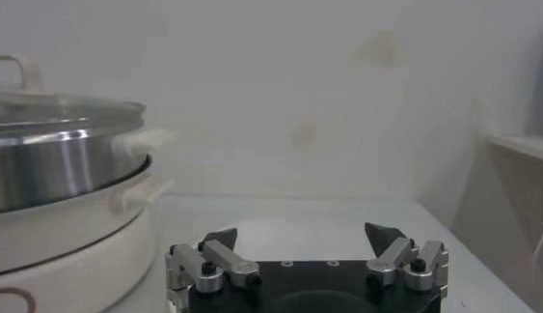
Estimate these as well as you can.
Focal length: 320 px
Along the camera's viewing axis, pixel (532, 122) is 0.657 m out.
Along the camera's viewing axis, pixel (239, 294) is 0.142 m out.
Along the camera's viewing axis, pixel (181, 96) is 0.665 m out.
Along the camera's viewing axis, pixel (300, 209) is 0.649 m out.
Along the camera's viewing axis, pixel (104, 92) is 0.669 m out.
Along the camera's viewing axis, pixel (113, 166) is 0.350 m out.
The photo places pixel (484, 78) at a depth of 0.641 m.
